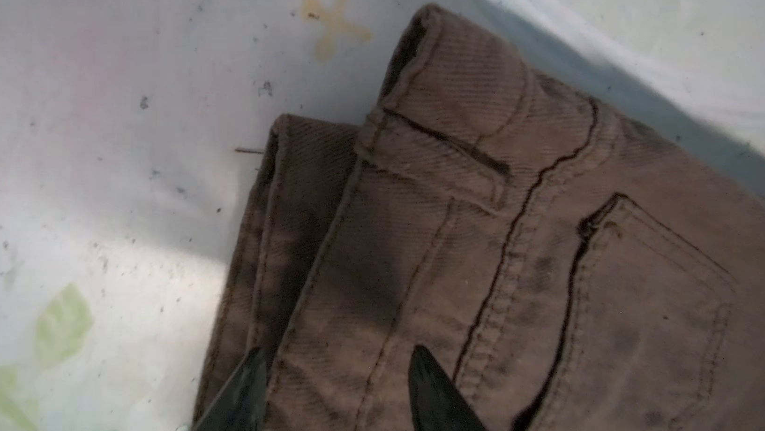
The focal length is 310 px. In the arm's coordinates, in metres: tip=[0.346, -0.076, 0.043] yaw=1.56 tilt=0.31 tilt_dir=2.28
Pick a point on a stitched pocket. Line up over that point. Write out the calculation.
Stitched pocket: at (630, 380)
Spot straight below the gripper: (316, 300)
Error right in the image ~ 0.152 m
Error up in the image ~ -0.056 m
Image right, in the arm's axes = (cos(yaw), sin(yaw)) = (cos(1.56), sin(1.56)) = (0.011, 1.000)
Image up, in the arm's axes = (-sin(yaw), cos(yaw)) = (-1.000, 0.011)
Move = error right * image right + error up * image up = 0.152 * (0.011, 1.000) + (-0.056) * (-1.000, 0.011) = (0.058, 0.151) m
Target = tip + move = (0.346, -0.076) + (0.058, 0.151) = (0.404, 0.075) m
Length of the move = sqrt(0.058**2 + 0.151**2) = 0.162 m
Lined up already (within 0.02 m)? 0.162 >= 0.02, so no
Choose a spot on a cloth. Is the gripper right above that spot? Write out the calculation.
Cloth: at (498, 227)
Spot straight below the gripper: (316, 300)
Error right in the image ~ 0.072 m
Error up in the image ~ 0.023 m
Image right, in the arm's axes = (cos(yaw), sin(yaw)) = (cos(1.56), sin(1.56)) = (0.011, 1.000)
Image up, in the arm's axes = (-sin(yaw), cos(yaw)) = (-1.000, 0.011)
Move = error right * image right + error up * image up = 0.072 * (0.011, 1.000) + 0.023 * (-1.000, 0.011) = (-0.022, 0.072) m
Target = tip + move = (0.346, -0.076) + (-0.022, 0.072) = (0.324, -0.004) m
Length of the move = sqrt((-0.022)**2 + 0.072**2) = 0.075 m
Lined up (within 0.02 m)? 0.075 >= 0.02, so no
